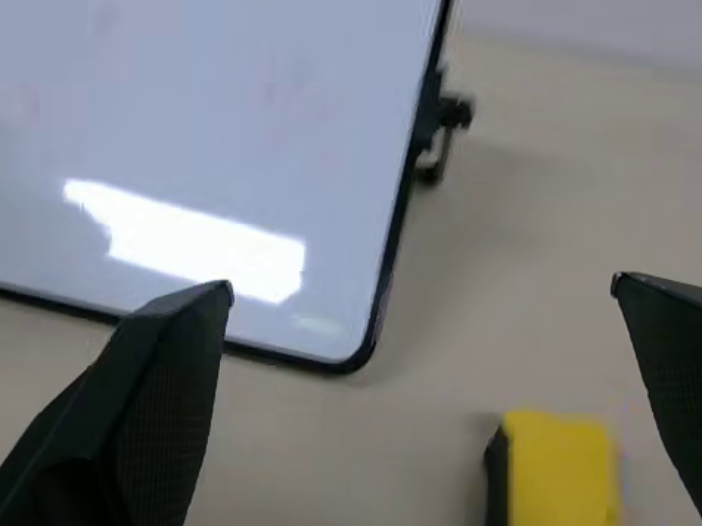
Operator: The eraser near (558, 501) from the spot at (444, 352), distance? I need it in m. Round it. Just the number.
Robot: 0.07
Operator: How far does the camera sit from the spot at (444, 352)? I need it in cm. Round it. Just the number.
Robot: 21
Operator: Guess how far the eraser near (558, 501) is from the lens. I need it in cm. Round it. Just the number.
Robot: 16
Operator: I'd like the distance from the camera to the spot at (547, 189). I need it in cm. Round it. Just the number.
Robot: 28
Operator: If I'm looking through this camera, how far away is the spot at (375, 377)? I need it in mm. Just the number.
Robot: 204
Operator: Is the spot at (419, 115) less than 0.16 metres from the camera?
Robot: Nope
